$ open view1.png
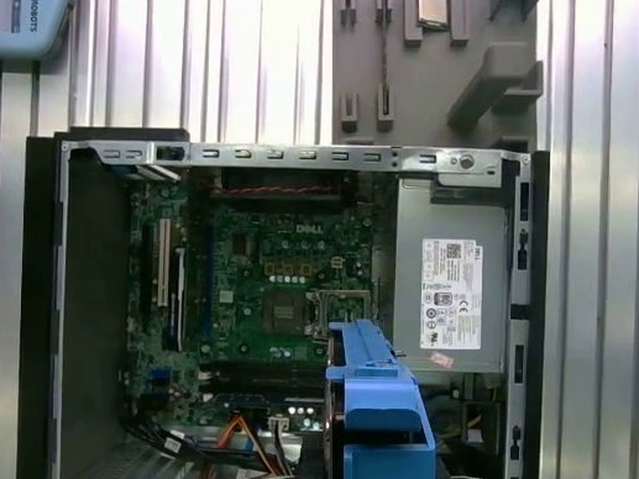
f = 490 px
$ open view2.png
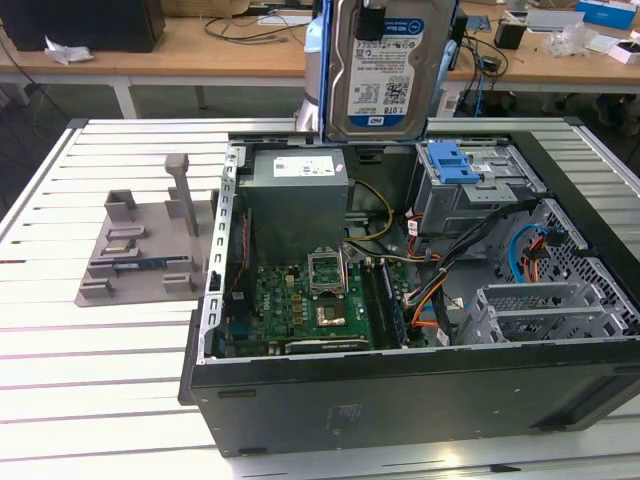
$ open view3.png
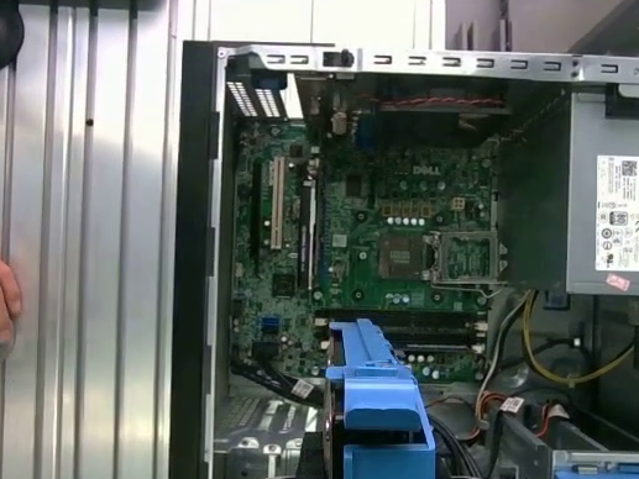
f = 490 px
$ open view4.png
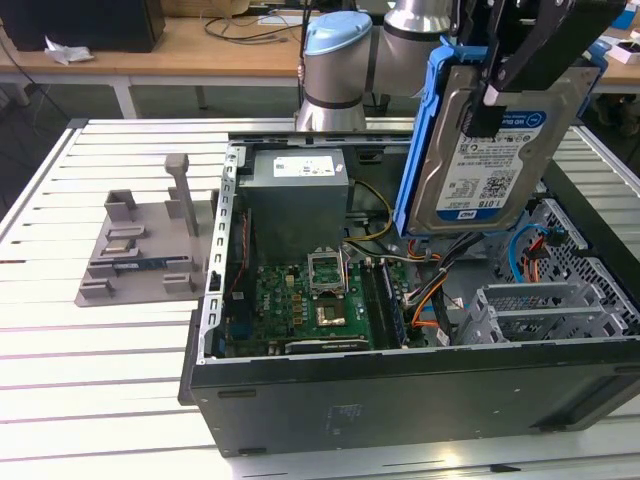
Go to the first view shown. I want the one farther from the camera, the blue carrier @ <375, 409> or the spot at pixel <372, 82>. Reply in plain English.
The spot at pixel <372, 82> is the more distant one.
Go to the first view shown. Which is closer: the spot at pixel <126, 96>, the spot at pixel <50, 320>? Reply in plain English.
It looks like the spot at pixel <50, 320> is nearer.
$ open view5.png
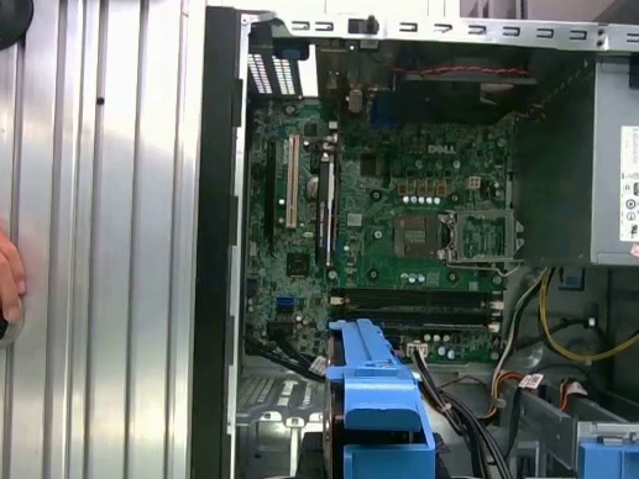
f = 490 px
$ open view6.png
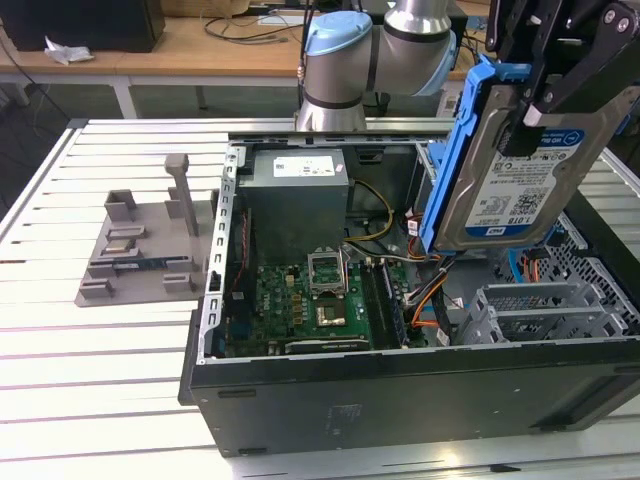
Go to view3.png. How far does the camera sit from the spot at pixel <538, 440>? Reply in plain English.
Roughly 12.9 in from the viewpoint.
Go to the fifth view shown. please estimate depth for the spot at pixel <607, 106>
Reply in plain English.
The depth is 12.8 in.
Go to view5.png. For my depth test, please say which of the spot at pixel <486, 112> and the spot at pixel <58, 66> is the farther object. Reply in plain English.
The spot at pixel <58, 66>, it's more distant.
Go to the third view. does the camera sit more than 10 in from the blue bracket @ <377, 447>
No.
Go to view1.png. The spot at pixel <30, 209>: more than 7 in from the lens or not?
Yes.
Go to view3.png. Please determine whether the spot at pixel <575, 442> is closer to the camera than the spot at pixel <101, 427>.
Yes.
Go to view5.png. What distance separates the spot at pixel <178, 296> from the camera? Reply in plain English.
It's roughly 19.0 in from the lens.
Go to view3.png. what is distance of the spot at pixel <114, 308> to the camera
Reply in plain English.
19.3 in or so.
